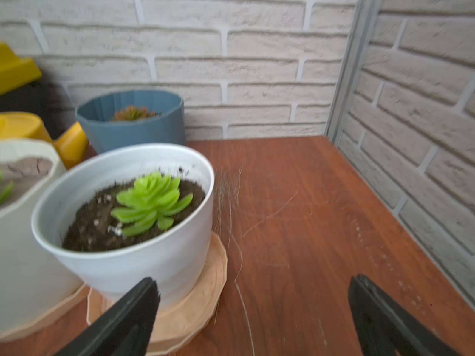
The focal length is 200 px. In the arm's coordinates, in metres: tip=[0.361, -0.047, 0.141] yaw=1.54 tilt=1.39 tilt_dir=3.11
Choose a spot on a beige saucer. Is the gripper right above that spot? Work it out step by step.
Beige saucer: pixel (180, 320)
Going straight down, the gripper lands: below the picture
Gap right in the picture ≈ -0.072 m
Gap up in the picture ≈ 0.029 m
Picture right, in the arm's axes = (cos(yaw), sin(yaw)) = (cos(1.54), sin(1.54)) = (0.031, 1.000)
Picture up, in the arm's axes = (-sin(yaw), cos(yaw)) = (-1.000, 0.031)
Move = gap right × picture right + gap up × picture up = -0.072 × (0.031, 1.000) + 0.029 × (-1.000, 0.031) = (-0.031, -0.071) m
New position = tip + move = (0.361, -0.047) + (-0.031, -0.071) = (0.330, -0.118) m
Distance to move = √((-0.031)² + (-0.071)²) = 0.077 m
Lined up (within 0.02 m)? 0.077 ≥ 0.02, so no
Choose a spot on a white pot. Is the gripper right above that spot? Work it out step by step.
White pot: pixel (168, 258)
Going straight down, the gripper lands: below the picture
Gap right in the picture ≈ -0.056 m
Gap up in the picture ≈ 0.026 m
Picture right, in the arm's axes = (cos(yaw), sin(yaw)) = (cos(1.54), sin(1.54)) = (0.031, 1.000)
Picture up, in the arm's axes = (-sin(yaw), cos(yaw)) = (-1.000, 0.031)
Move = gap right × picture right + gap up × picture up = -0.056 × (0.031, 1.000) + 0.026 × (-1.000, 0.031) = (-0.028, -0.055) m
New position = tip + move = (0.361, -0.047) + (-0.028, -0.055) = (0.333, -0.102) m
Distance to move = √((-0.028)² + (-0.055)²) = 0.062 m
Lined up (within 0.02 m)? 0.062 ≥ 0.02, so no
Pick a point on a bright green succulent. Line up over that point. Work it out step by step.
Bright green succulent: pixel (152, 203)
Going straight down, the gripper lands: below the picture
Gap right in the picture ≈ -0.086 m
Gap up in the picture ≈ 0.072 m
Picture right, in the arm's axes = (cos(yaw), sin(yaw)) = (cos(1.54), sin(1.54)) = (0.031, 1.000)
Picture up, in the arm's axes = (-sin(yaw), cos(yaw)) = (-1.000, 0.031)
Move = gap right × picture right + gap up × picture up = -0.086 × (0.031, 1.000) + 0.072 × (-1.000, 0.031) = (-0.075, -0.084) m
New position = tip + move = (0.361, -0.047) + (-0.075, -0.084) = (0.286, -0.131) m
Distance to move = √((-0.075)² + (-0.084)²) = 0.113 m
Lined up before moving (within 0.02 m)? 0.113 ≥ 0.02, so no
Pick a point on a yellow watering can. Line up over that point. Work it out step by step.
Yellow watering can: pixel (29, 126)
Going straight down, the gripper lands: below the picture
Gap right in the picture ≈ -0.275 m
Gap up in the picture ≈ 0.177 m
Picture right, in the arm's axes = (cos(yaw), sin(yaw)) = (cos(1.54), sin(1.54)) = (0.031, 1.000)
Picture up, in the arm's axes = (-sin(yaw), cos(yaw)) = (-1.000, 0.031)
Move = gap right × picture right + gap up × picture up = -0.275 × (0.031, 1.000) + 0.177 × (-1.000, 0.031) = (-0.186, -0.270) m
New position = tip + move = (0.361, -0.047) + (-0.186, -0.270) = (0.175, -0.317) m
Distance to move = √((-0.186)² + (-0.270)²) = 0.328 m
Lined up before moving (within 0.02 m)? 0.328 ≥ 0.02, so no
